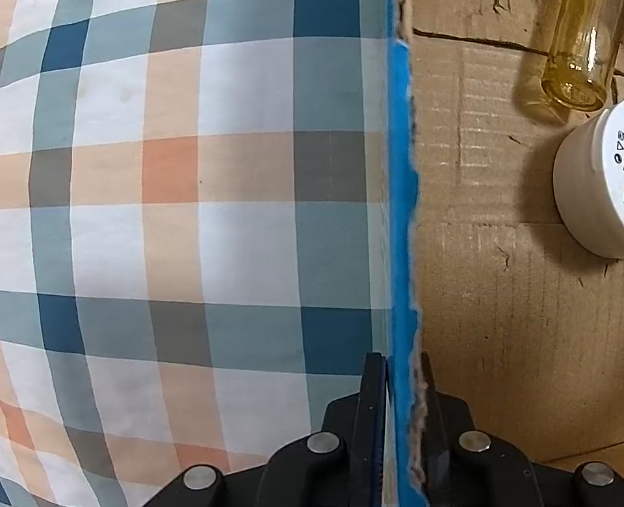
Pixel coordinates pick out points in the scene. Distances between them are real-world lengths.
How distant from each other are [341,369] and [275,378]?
3.5cm

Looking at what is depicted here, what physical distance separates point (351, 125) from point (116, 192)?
136 mm

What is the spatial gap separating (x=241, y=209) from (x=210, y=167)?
1.12 inches

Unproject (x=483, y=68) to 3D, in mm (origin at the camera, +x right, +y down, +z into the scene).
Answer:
(87, -99, 180)

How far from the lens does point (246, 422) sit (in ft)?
0.67

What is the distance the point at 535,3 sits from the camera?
0.17 metres

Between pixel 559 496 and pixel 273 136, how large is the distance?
0.613ft

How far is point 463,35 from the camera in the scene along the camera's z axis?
180mm

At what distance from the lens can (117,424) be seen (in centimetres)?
21.6

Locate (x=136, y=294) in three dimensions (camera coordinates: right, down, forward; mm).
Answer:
(-99, 22, 208)

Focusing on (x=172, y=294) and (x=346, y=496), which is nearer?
(x=346, y=496)

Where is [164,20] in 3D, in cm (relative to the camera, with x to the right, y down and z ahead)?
(-9.6, -13.7, 20.0)

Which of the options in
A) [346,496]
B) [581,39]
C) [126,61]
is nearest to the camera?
[346,496]

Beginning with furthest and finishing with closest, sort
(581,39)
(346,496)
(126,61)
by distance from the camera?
(126,61) > (581,39) > (346,496)

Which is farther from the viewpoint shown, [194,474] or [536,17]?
[536,17]

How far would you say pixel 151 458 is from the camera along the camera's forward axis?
0.705 ft

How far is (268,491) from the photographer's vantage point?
0.208ft

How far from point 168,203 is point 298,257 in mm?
76

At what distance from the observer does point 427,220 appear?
0.19 meters

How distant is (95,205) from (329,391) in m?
0.17

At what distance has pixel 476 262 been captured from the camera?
185 millimetres

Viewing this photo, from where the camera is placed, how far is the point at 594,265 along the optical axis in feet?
0.58
